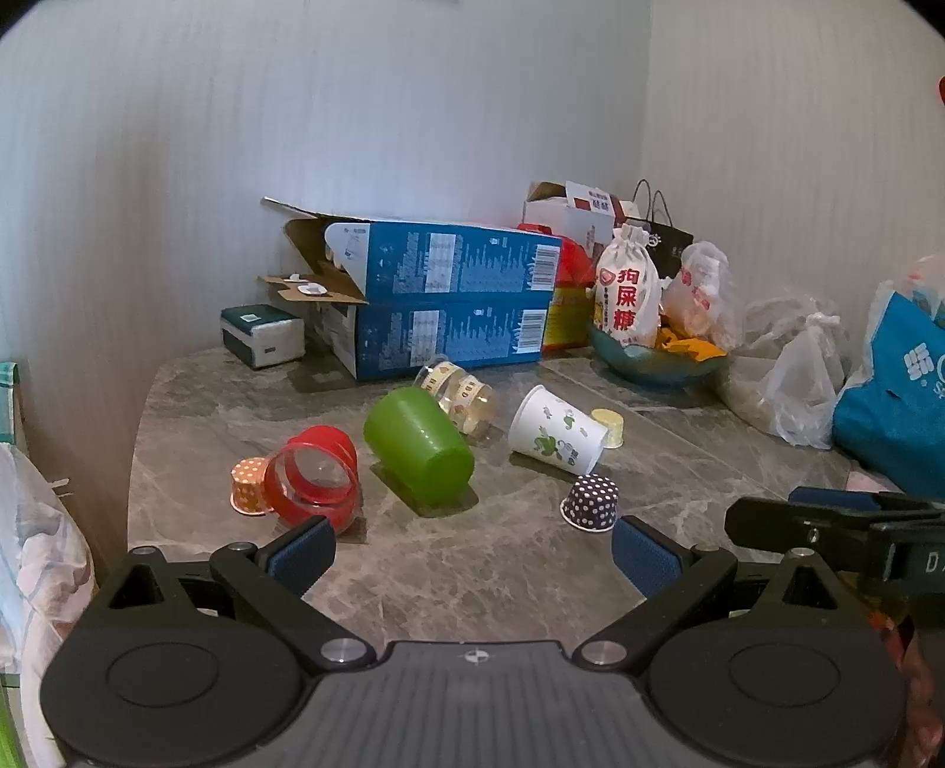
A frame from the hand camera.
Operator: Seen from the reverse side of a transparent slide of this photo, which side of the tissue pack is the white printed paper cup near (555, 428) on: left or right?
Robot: Left.
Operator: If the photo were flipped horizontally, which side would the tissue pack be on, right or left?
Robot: Right.
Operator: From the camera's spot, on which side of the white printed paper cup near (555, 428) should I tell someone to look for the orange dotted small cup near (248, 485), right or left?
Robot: Left.
